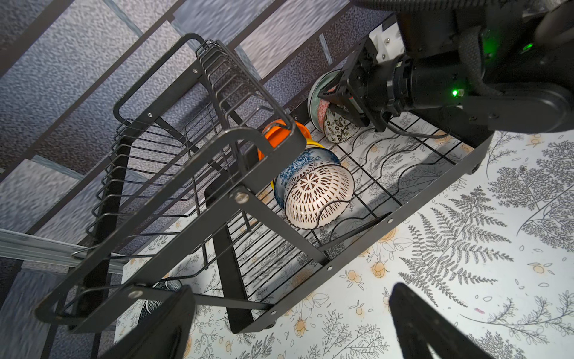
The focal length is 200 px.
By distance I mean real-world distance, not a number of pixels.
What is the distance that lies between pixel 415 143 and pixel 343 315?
0.275 m

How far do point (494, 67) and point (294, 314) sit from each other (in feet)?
1.138

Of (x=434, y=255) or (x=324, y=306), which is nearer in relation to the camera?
(x=434, y=255)

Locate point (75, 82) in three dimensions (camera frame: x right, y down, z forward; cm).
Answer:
(-35.9, -15.0, 33.7)

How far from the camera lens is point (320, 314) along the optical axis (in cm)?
29.1

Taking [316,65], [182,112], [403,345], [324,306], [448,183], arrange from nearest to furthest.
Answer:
1. [403,345]
2. [448,183]
3. [324,306]
4. [182,112]
5. [316,65]

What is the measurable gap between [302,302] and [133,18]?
49.5 cm

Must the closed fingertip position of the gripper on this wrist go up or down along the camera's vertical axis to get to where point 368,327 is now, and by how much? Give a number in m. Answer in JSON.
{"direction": "down", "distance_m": 0.129}

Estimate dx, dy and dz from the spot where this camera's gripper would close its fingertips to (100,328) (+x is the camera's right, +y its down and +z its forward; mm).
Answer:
(-133, 47, 46)

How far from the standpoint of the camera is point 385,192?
323 millimetres

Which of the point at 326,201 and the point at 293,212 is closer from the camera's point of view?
the point at 293,212

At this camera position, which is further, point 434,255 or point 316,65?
point 316,65

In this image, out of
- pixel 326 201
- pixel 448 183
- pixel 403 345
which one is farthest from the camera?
pixel 326 201

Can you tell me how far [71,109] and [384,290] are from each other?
57.6 cm

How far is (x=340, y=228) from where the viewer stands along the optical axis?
331 mm

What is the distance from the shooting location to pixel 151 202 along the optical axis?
0.106 m

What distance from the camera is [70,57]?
1.042ft

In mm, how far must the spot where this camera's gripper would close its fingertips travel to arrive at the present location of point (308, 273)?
249

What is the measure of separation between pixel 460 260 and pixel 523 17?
0.231 metres

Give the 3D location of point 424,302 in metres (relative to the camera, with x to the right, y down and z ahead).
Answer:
(0.051, 0.044, 0.077)

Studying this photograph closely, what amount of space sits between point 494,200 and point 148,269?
0.377 meters

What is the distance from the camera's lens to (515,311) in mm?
209

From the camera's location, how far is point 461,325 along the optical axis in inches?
8.76

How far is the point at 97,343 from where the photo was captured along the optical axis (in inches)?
18.66

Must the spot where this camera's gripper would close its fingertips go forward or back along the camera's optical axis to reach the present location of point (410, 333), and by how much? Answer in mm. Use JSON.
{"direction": "back", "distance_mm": 17}

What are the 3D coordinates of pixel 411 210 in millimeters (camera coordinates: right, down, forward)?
(157, 39, 261)

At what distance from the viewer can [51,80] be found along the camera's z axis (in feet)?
1.062
